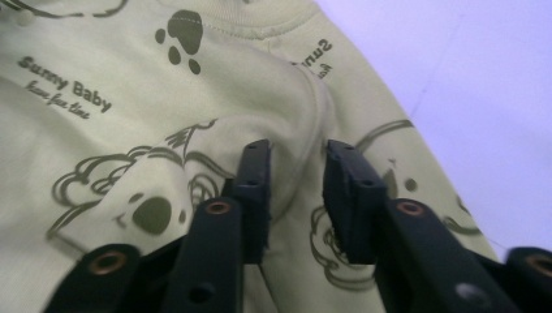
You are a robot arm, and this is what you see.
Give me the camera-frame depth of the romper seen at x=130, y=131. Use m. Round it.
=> 0.13 metres
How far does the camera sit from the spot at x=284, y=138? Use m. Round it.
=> 0.12 metres
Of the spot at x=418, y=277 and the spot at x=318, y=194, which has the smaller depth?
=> the spot at x=418, y=277
